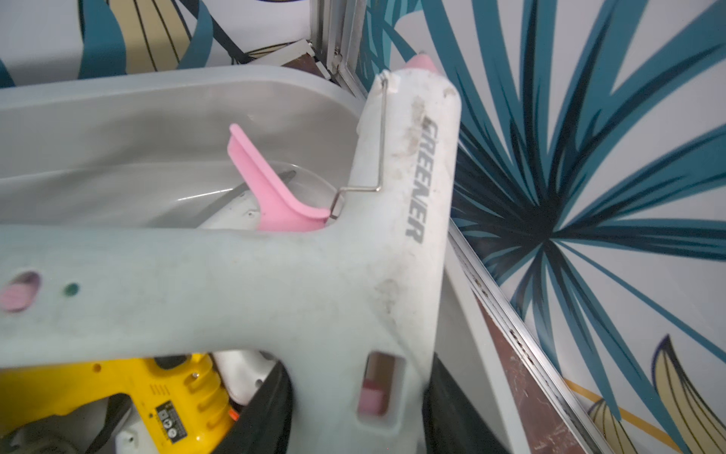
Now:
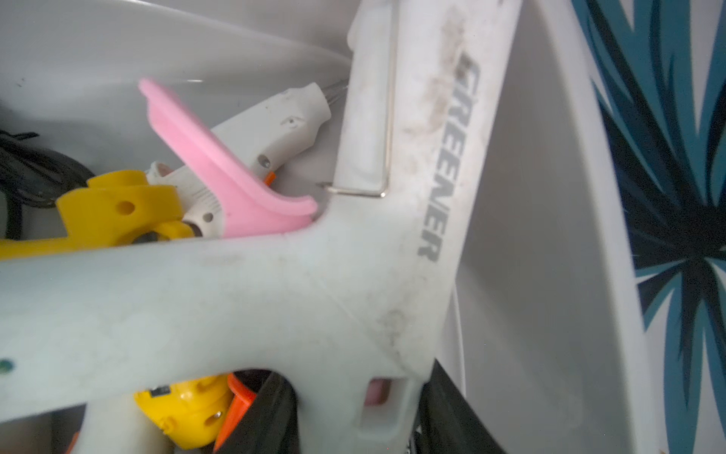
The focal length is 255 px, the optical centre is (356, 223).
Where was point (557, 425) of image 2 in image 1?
[459, 376]
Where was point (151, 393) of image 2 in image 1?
[172, 440]
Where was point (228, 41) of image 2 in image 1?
[196, 172]
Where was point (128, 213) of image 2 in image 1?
hidden
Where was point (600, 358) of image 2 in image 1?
[459, 320]
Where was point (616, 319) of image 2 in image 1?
[457, 294]
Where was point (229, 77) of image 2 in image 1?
[199, 193]
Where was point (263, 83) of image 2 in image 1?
[224, 191]
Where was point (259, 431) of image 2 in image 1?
on the gripper
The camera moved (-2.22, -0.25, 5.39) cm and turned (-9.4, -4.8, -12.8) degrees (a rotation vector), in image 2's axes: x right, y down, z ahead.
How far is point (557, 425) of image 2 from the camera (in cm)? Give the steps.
Same point in image 1: (459, 376)
Lens distortion: small, but non-square pixels can throw off triangulation
Depth ≈ 9.5 cm
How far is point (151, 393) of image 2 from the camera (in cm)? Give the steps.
Same point in image 1: (172, 440)
Lens distortion: small, but non-square pixels can throw off triangulation
Depth ≈ 9.8 cm
